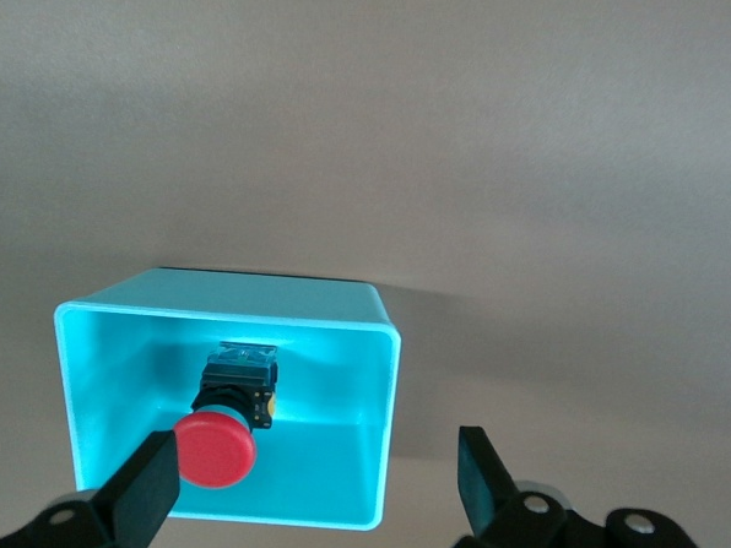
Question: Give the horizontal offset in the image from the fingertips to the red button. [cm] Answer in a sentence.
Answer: To line the gripper up with the red button, it needs to move 4.8 centimetres left.

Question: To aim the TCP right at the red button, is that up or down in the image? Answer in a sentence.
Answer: In this camera frame, the fingers aim at the red button once they move down.

